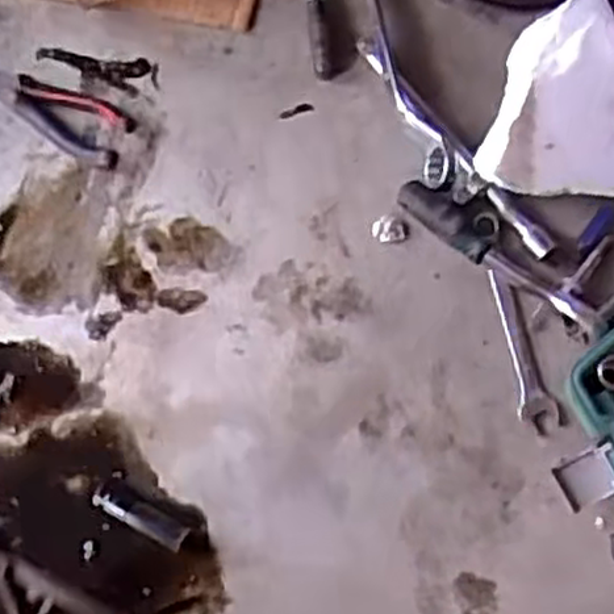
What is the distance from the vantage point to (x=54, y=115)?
2.747 ft

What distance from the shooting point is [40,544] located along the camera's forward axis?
2.439ft

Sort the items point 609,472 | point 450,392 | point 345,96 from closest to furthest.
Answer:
point 609,472
point 450,392
point 345,96

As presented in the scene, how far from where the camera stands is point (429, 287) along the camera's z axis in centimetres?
77.2

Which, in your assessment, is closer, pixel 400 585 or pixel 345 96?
pixel 400 585

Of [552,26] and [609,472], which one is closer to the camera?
[609,472]

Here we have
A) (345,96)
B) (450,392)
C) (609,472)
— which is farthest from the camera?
(345,96)

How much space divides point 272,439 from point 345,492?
0.236 feet

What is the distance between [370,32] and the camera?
83.0 cm

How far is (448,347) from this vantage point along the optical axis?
75.6 cm

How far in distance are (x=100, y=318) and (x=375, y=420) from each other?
24.1 centimetres

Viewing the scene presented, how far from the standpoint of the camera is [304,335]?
2.532 feet

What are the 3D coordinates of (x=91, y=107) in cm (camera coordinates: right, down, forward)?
(-18.0, -16.8, 83.6)

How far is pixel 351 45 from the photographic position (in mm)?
828

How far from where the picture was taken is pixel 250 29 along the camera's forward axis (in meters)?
0.888

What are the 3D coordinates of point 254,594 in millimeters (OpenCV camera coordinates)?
(-40, 224, 720)

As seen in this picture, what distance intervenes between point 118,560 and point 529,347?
1.200 feet

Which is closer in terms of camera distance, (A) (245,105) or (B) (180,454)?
(B) (180,454)

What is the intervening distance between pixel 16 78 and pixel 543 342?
497 mm

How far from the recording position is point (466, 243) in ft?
2.468

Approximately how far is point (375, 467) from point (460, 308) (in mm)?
148

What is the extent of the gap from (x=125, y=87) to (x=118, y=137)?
1.88 inches

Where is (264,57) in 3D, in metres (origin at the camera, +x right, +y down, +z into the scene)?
(-0.034, -0.213, 0.833)
